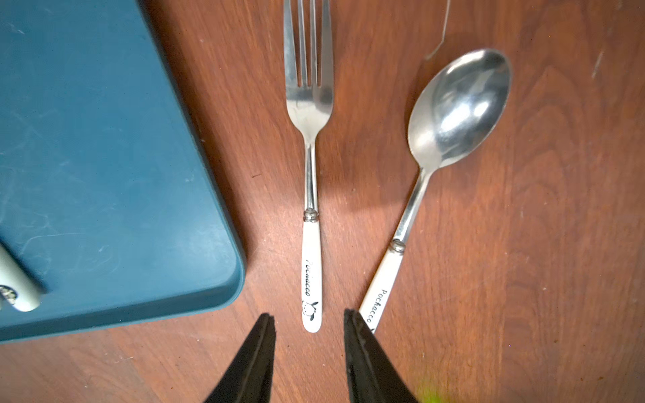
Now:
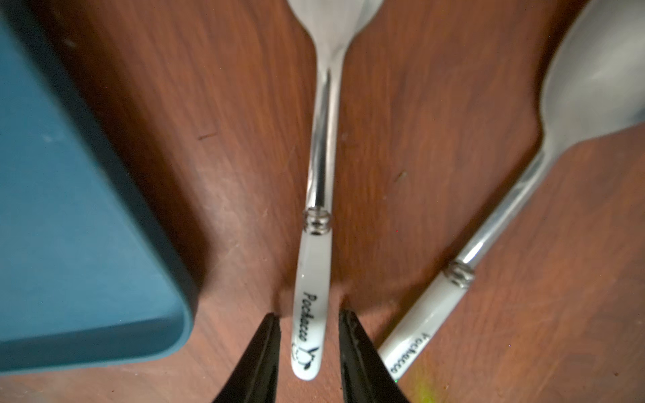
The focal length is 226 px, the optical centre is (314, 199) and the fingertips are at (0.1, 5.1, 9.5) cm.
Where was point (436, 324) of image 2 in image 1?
[390, 282]
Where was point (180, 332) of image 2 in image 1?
[235, 290]
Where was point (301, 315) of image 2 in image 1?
[306, 277]
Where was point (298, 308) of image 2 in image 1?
[304, 271]
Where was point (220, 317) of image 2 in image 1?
[257, 287]
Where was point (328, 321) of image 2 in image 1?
[323, 281]
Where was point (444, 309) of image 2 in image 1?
[392, 271]
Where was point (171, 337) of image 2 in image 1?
[227, 294]
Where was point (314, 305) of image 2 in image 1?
[313, 268]
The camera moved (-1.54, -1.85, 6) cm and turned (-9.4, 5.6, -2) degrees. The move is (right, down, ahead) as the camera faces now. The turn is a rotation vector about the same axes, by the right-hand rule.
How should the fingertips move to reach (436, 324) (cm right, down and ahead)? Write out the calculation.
In image 1: (390, 282)
Lens distortion: small
With the camera's turn undone = (390, 282) rotated by (9.4, -5.6, 2) degrees = (361, 242)
Shift in y = 242 - 324 = -82 px
Pixels from centre = 242 - 199 = 43 px
Depth = (focal length * move down - pixels from centre * move ahead) / shift = (226 * (-1.85) - 43 * 6) / (-82) = (-418.1 - 258) / (-82) = -676.1 / (-82) = 8.2 cm
Right of the camera ~ 4.5 cm
Down from the camera ~ 4.3 cm
From the fingertips = (right, down, depth) - fingertips = (4.5, 4.3, 8.2) - (0.1, 5.1, 9.5) = (4.4, -0.8, -1.3) cm
Is that point where the fingertips would close? maybe
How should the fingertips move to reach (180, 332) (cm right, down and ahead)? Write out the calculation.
In image 1: (235, 290)
Lens distortion: small
With the camera's turn undone = (235, 290) rotated by (9.4, -5.6, 2) degrees = (211, 249)
Shift in y = 249 - 332 = -83 px
Pixels from centre = 249 - 199 = 50 px
Depth = (focal length * move down - pixels from centre * move ahead) / shift = (226 * (-1.85) - 50 * 6) / (-83) = (-418.1 - 300) / (-83) = -718.1 / (-83) = 8.7 cm
Right of the camera ~ -5.1 cm
Down from the camera ~ 4.8 cm
From the fingertips = (right, down, depth) - fingertips = (-5.1, 4.8, 8.7) - (0.1, 5.1, 9.5) = (-5.2, -0.3, -0.8) cm
Is that point where the fingertips would close? no
